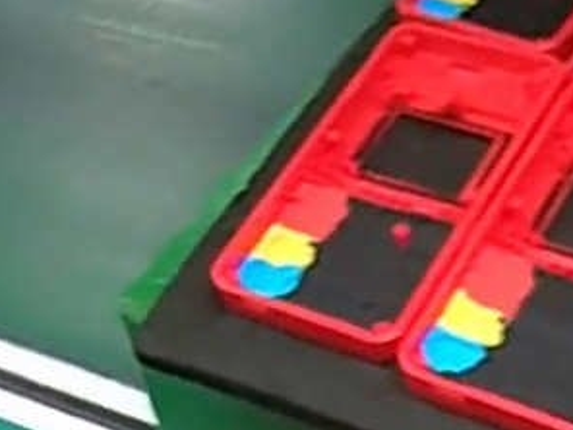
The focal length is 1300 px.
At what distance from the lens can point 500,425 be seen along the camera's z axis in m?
0.331

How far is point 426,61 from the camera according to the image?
439mm

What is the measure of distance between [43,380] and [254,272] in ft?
0.934

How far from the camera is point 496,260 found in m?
0.371

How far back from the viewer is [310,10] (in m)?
0.918

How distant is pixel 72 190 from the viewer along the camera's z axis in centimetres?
81.5

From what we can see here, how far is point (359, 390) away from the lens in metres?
0.352

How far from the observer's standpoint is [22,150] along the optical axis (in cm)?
84.2

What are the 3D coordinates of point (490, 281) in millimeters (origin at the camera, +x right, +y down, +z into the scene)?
(58, 19, 369)

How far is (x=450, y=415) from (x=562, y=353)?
3.5 centimetres

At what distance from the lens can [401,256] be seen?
373 millimetres

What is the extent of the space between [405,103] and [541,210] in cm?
7.2

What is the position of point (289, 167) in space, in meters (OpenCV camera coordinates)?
(0.001, -0.015, 0.406)

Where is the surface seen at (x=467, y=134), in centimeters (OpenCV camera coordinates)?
(5.9, -2.6, 42.6)

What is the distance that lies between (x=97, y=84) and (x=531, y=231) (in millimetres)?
501

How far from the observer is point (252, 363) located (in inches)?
14.37
